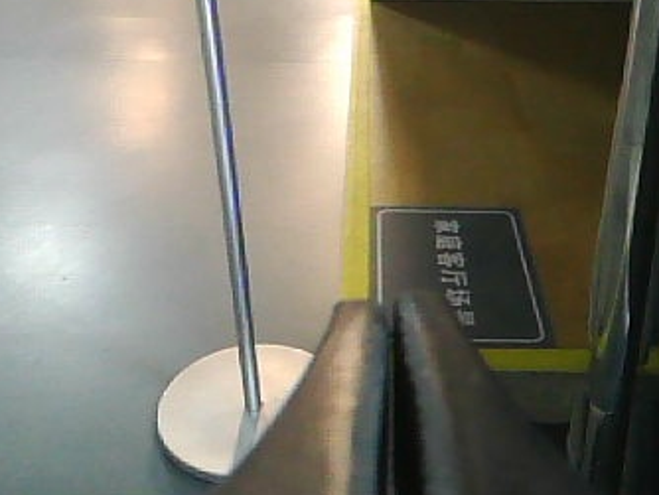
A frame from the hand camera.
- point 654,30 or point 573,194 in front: point 654,30
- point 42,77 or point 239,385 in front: point 239,385
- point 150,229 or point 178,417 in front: point 178,417
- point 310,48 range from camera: 2.81 m
